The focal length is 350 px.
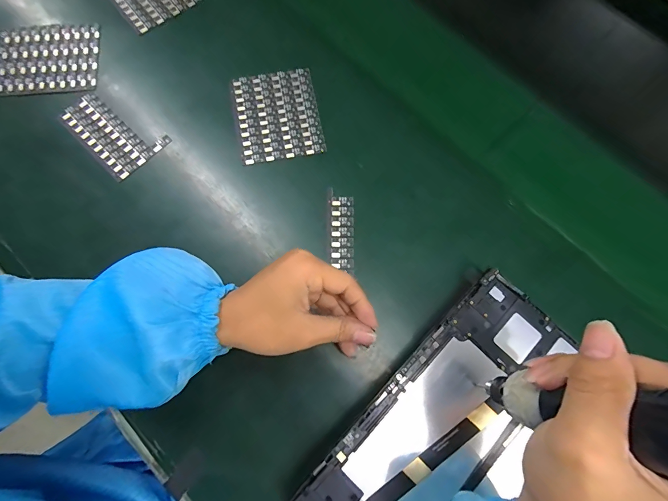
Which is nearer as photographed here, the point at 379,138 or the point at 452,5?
the point at 379,138

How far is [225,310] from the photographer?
0.241m

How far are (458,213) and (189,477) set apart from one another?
32.0 cm

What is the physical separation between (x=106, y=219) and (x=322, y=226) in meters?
0.195

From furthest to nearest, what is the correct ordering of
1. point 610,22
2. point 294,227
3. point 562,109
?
point 562,109, point 610,22, point 294,227

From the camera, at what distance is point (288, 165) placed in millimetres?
339

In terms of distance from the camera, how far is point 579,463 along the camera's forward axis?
0.145m

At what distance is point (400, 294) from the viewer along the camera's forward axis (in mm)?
310

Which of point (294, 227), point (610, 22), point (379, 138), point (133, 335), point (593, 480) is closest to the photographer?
point (593, 480)

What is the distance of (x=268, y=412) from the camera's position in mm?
278

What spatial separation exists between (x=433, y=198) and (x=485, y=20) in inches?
49.52

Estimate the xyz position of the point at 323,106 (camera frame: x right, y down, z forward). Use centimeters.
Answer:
(-1.1, -14.8, 35.5)

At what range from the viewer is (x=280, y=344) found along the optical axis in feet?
0.801

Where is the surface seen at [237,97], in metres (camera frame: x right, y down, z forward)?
(-0.098, -0.155, 0.349)

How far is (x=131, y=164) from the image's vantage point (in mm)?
330

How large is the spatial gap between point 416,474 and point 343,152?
0.925 feet

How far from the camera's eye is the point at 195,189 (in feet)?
1.060

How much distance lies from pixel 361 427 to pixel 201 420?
13.0 cm

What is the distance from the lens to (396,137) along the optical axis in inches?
14.54

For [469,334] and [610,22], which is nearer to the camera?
[469,334]

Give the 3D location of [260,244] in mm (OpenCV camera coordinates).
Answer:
(-66, -6, 314)

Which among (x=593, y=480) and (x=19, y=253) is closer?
(x=593, y=480)

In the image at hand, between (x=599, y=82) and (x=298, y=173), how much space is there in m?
1.304
